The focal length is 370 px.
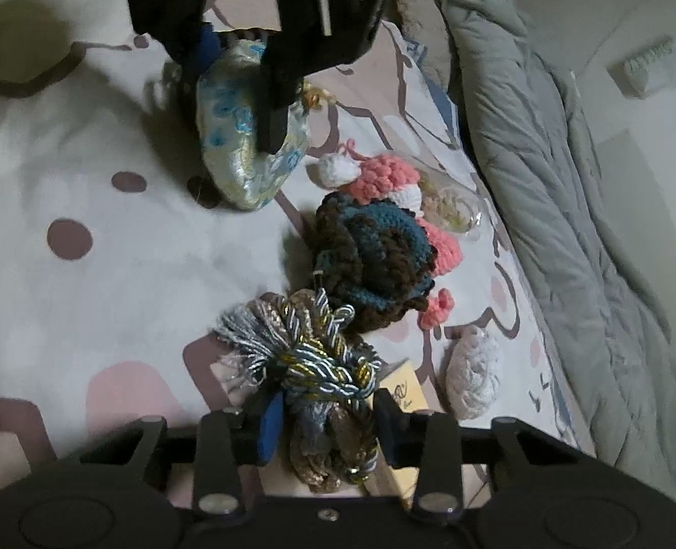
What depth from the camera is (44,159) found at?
0.12 meters

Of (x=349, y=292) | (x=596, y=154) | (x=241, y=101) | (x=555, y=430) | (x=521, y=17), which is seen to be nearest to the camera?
(x=241, y=101)

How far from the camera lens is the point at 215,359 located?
0.490 feet

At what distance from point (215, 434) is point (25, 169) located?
143mm

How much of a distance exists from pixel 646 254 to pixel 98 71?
4.310 ft

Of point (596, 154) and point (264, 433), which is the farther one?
point (596, 154)

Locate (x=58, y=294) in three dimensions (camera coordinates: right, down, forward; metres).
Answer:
(-0.106, 0.006, 0.113)

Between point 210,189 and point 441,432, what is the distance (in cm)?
16.7

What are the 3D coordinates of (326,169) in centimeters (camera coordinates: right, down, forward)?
(-0.8, -7.3, 25.3)

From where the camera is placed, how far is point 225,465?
0.07 meters

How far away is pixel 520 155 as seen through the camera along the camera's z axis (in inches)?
24.56

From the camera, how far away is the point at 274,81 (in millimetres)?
133

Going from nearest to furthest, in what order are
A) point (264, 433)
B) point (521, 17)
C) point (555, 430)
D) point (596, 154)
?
point (264, 433), point (555, 430), point (521, 17), point (596, 154)

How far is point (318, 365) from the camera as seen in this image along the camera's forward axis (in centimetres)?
13.3

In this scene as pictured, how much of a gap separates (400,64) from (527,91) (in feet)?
1.03

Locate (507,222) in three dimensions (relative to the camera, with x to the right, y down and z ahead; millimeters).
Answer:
(315, -100, 644)

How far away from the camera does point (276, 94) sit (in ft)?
0.46

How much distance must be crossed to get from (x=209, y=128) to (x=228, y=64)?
0.03m

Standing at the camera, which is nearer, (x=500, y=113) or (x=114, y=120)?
(x=114, y=120)

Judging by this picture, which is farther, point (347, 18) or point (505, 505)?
point (347, 18)

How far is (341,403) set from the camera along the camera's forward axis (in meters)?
0.13

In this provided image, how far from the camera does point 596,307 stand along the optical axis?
0.60 metres

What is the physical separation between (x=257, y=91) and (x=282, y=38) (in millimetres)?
33
